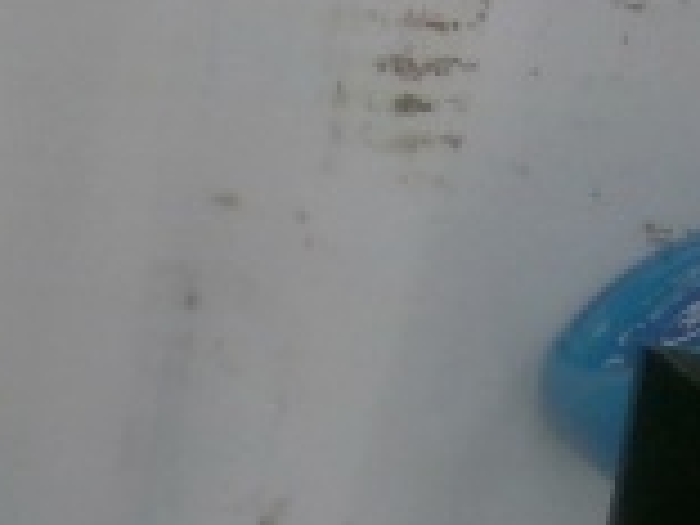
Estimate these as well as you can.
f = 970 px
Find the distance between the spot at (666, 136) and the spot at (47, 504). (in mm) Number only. 214
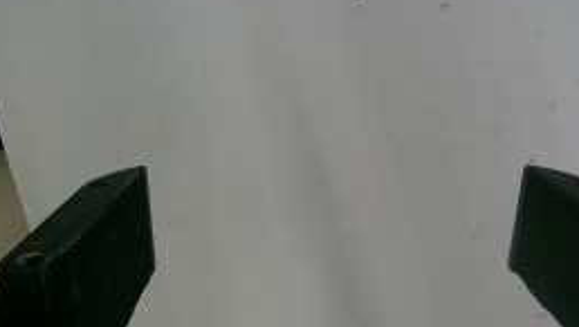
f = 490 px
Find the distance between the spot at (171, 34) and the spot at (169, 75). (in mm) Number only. 20
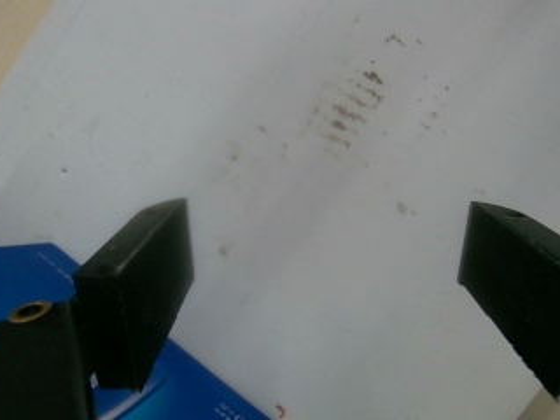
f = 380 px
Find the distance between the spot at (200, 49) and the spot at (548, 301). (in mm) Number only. 302
